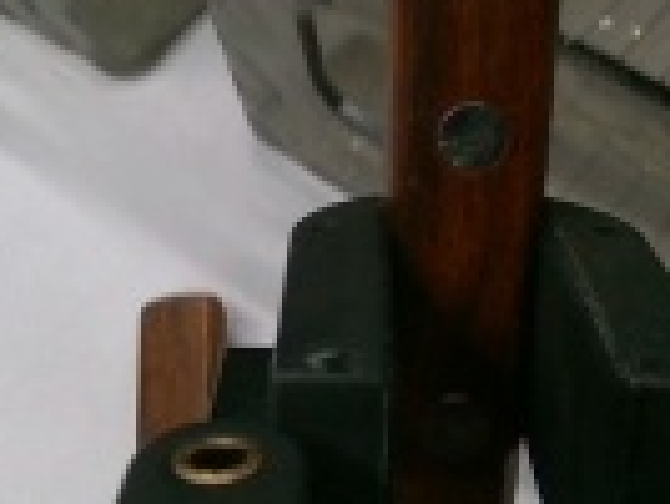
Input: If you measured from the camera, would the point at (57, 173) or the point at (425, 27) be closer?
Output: the point at (425, 27)
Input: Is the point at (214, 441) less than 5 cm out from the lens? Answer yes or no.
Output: no
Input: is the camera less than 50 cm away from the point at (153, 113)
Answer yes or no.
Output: yes
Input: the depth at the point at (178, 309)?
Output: 20.5 cm
